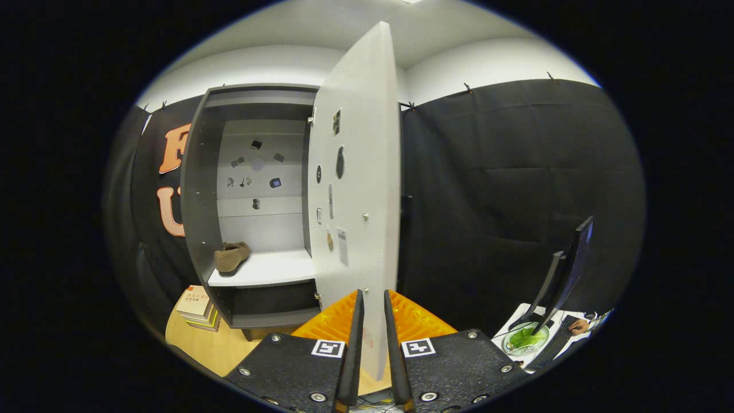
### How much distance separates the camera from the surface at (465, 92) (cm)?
74 cm

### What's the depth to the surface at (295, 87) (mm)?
366 mm

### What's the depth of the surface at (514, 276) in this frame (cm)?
65 cm

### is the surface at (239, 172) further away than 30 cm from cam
Yes

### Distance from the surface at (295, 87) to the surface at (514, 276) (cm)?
118 cm

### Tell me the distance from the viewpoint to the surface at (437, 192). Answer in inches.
40 in

